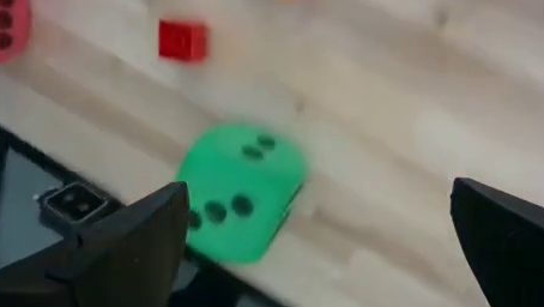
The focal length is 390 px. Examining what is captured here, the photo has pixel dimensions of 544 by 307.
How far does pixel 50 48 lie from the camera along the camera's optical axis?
1.246 ft

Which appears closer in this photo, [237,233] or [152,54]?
[237,233]

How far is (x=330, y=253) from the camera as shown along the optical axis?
34.7 centimetres

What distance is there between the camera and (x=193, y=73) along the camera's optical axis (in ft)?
1.099

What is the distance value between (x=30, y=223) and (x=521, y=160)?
0.510 meters

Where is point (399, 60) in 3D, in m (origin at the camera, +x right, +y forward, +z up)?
(0.092, 0.274, 0.067)

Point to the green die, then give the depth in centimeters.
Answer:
(240, 192), 26.3 centimeters

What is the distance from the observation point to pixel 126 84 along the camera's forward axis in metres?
0.363

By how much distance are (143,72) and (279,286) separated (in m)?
0.234

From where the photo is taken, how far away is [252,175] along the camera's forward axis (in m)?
0.266

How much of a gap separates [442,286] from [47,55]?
0.418 m

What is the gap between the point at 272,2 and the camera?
0.959ft

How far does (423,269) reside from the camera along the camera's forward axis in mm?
321

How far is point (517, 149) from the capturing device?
267mm

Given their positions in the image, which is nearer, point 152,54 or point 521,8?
point 521,8

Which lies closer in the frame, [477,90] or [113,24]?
[477,90]

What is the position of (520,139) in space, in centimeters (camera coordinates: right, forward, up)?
(17.5, 26.4, 1.0)
